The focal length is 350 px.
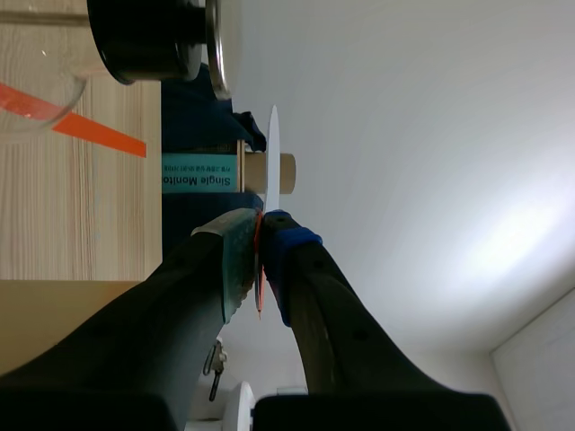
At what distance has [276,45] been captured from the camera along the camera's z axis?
863 millimetres

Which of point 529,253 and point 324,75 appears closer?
point 324,75

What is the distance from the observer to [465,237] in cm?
143.8

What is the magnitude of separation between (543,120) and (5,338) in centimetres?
126.9

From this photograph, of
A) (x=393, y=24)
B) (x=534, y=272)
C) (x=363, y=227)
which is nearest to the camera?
(x=393, y=24)

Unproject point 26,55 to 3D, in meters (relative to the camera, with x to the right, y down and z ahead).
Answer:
(-0.082, -0.049, 0.107)

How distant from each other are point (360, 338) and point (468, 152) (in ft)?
3.923

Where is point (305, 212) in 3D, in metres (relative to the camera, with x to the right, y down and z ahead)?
(0.048, -0.004, 1.330)

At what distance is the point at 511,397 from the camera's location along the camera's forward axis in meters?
2.238

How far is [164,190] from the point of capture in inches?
22.99

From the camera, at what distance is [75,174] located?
0.297 metres

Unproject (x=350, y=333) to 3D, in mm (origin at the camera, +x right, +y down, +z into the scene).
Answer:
(11, 23, 66)

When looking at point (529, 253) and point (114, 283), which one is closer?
point (114, 283)

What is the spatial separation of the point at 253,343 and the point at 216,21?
2.405 meters

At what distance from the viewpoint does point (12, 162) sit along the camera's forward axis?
0.225 metres

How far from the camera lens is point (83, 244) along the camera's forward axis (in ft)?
1.015

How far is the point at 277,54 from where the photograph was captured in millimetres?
880

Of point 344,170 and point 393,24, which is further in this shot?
point 344,170

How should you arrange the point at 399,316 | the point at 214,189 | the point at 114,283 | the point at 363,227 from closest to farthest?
the point at 114,283 → the point at 214,189 → the point at 363,227 → the point at 399,316

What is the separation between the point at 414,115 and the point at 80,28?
1023mm

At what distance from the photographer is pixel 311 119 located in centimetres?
102.1

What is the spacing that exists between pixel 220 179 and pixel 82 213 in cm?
31.3

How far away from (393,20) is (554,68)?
0.465 metres
